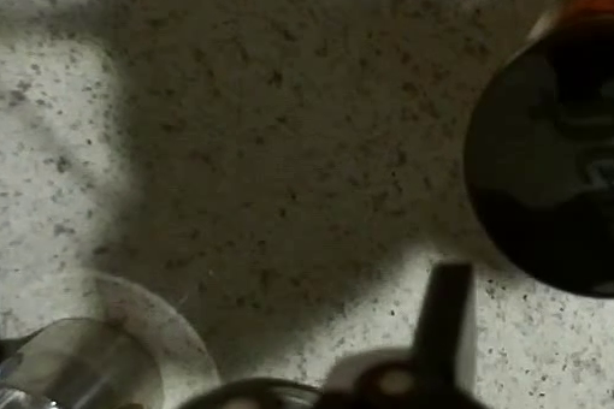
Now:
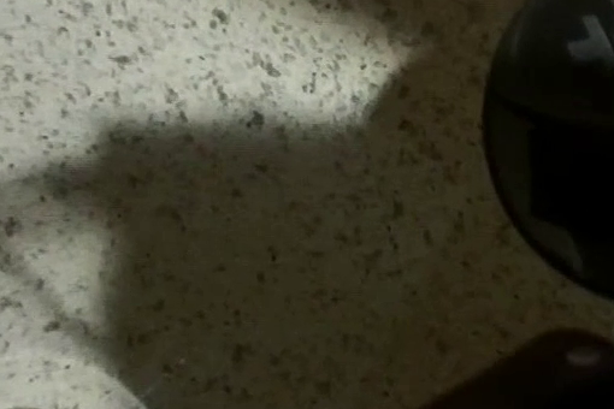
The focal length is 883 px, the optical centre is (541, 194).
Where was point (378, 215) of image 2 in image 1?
[384, 163]
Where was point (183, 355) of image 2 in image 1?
[216, 277]
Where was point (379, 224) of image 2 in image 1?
[385, 170]
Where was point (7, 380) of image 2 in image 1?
[64, 294]
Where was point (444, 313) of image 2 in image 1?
[442, 247]
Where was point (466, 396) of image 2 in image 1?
on the gripper
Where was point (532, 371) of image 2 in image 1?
on the gripper
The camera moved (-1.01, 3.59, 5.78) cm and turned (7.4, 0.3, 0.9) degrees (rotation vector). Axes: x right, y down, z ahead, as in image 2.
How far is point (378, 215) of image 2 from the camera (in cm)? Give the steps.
In image 1: (384, 163)
Lens distortion: small
Without the rotation = (384, 163) rotated by (-7.4, -0.3, -0.9) degrees = (379, 280)
Shift in y = 280 - 215 = 65 px
Pixels from centre = 280 - 194 = 86 px
Depth = (focal length * move down - pixels from centre * move ahead) / shift = (883 * 3.59 - 86 * 5.78) / 65 = (3169.97 - 497.08) / 65 = 2672.89 / 65 = 41.1 cm
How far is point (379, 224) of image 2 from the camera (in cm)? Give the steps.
In image 1: (385, 170)
Lens distortion: small
Without the rotation = (385, 170) rotated by (-7.4, -0.3, -0.9) degrees = (380, 287)
Shift in y = 287 - 224 = 63 px
Pixels from centre = 287 - 194 = 93 px
Depth = (focal length * move down - pixels from centre * move ahead) / shift = (883 * 3.59 - 93 * 5.78) / 63 = (3169.97 - 537.54) / 63 = 2632.43 / 63 = 41.8 cm
